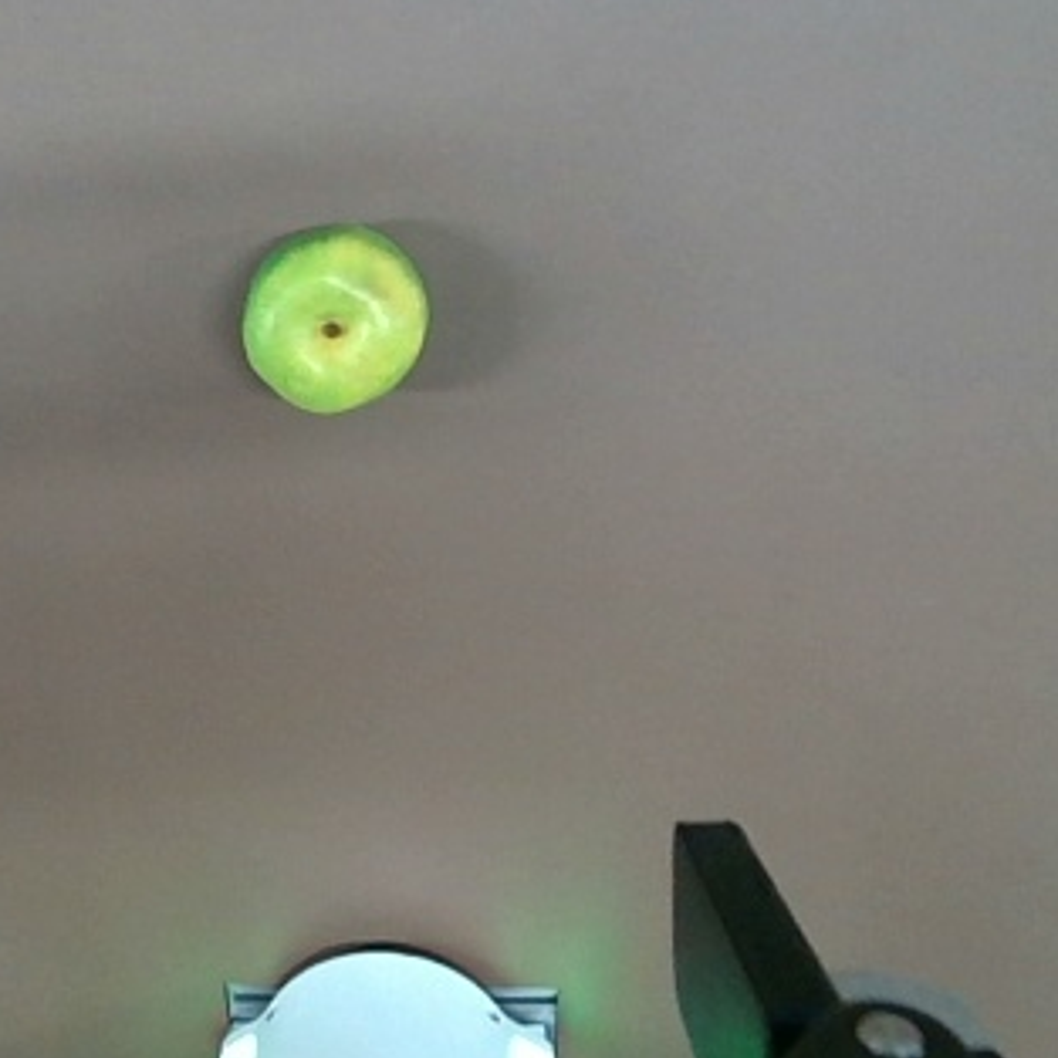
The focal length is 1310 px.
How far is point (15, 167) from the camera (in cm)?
60.2
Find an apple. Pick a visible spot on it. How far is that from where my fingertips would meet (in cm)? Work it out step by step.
Where the fingertips would meet: pixel (290, 850), depth: about 16.4 cm
Apple: pixel (336, 319), depth: about 54.7 cm
Forward = object depth - fingertip depth = 54.7 - 16.4 = 38.3 cm
Right of the fingertips: about -0.6 cm
Down from the fingertips: about -8.2 cm
Total distance = sqrt(forward^2 + right^2 + down^2) = sqrt(38.3^2 + (-0.6)^2 + (-8.2)^2) = 39.2 cm
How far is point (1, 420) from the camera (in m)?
0.643
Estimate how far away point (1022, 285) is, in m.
0.588
